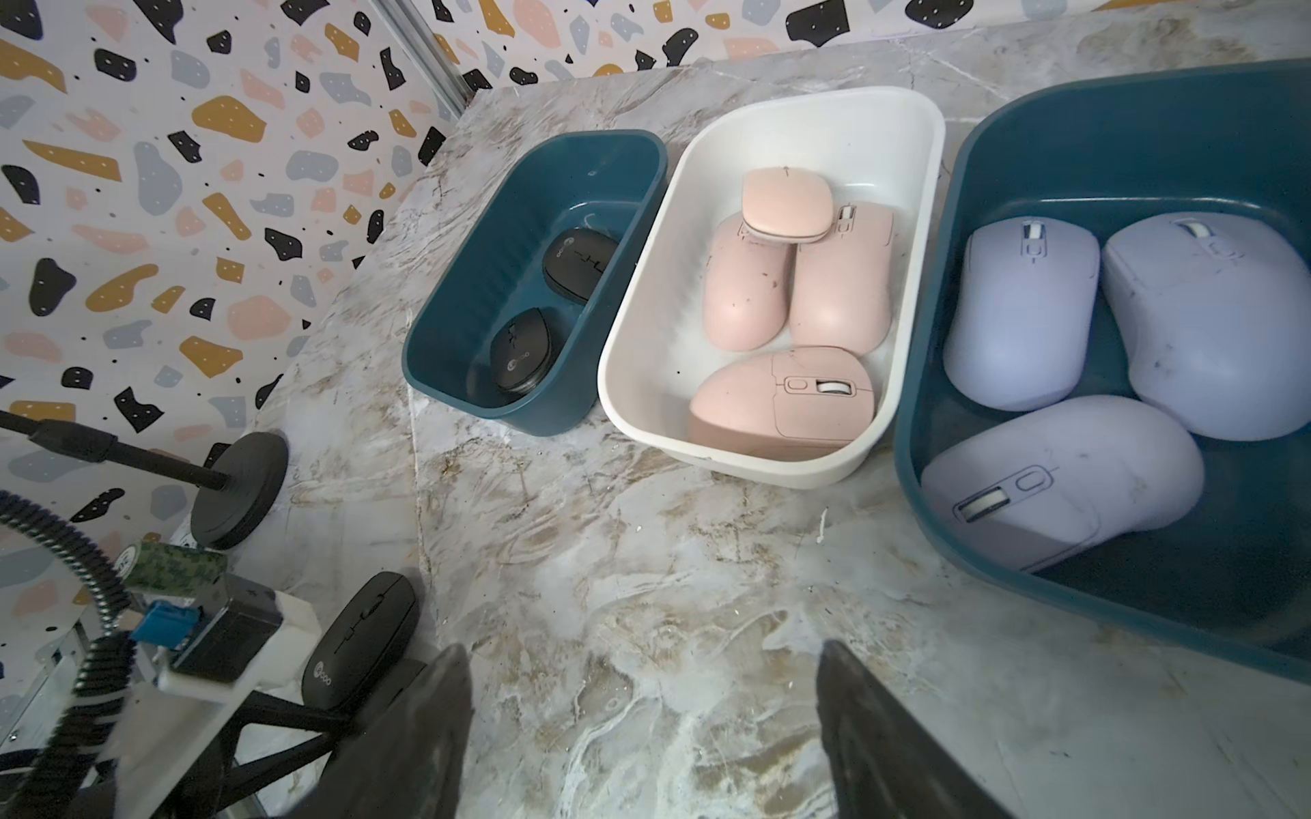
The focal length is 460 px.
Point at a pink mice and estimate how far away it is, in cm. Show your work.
Position in the image: (785, 405)
Edges: (689, 420), (874, 393)
Span in pixels = sqrt((874 - 689)**2 + (420 - 393)**2) = 187 px
True span ~ 10.4 cm
Distance from the camera = focal length * true span / span in pixels = 460 * 10.4 / 187 = 25.6 cm
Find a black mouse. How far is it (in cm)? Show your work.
Position in the image: (575, 260)
Edges: (559, 294), (591, 229)
Span in pixels = sqrt((591 - 559)**2 + (294 - 229)**2) = 72 px
True span ~ 5.8 cm
Distance from the camera = focal length * true span / span in pixels = 460 * 5.8 / 72 = 37.1 cm
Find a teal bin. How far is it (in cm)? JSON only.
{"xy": [1099, 155], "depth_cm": 24.7}
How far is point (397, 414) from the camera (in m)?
0.437
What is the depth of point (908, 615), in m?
0.223
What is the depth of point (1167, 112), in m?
0.225
